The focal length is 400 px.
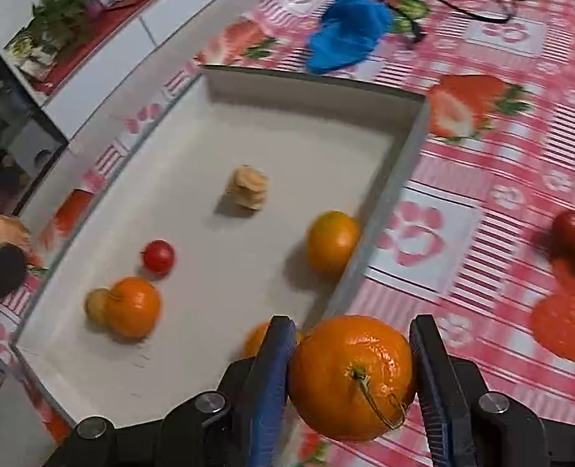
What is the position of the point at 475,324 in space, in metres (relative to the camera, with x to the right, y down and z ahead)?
(0.098, 0.049, 0.193)

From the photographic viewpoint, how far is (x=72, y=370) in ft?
0.837

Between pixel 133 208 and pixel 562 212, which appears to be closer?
pixel 562 212

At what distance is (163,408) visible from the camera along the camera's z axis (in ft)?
0.723

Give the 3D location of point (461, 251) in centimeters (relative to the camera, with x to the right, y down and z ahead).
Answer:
(10.0, 1.1, 21.7)

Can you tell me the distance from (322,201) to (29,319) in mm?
237

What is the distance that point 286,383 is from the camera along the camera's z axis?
104 mm

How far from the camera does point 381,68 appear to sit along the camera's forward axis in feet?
1.060

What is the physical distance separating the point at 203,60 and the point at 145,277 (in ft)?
0.723

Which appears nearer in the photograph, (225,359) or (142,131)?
(225,359)

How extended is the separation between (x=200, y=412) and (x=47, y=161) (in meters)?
1.625

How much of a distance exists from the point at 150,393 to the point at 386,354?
7.33 inches

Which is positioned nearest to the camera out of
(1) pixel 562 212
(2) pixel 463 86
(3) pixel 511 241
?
(1) pixel 562 212

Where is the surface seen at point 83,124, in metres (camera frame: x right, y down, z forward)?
(-0.831, -0.420, 1.428)

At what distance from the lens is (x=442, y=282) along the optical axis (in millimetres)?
211

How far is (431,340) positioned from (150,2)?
178.2 centimetres

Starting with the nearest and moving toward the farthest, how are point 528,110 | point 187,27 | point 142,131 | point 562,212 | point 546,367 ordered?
point 546,367 < point 562,212 < point 528,110 < point 142,131 < point 187,27

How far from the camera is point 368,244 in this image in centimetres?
21.2

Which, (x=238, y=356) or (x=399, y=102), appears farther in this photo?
(x=399, y=102)

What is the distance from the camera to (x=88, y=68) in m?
1.341

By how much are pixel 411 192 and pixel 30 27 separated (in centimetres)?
168.4

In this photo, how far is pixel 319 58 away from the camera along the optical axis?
0.337 meters

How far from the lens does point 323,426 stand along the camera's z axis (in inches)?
3.77
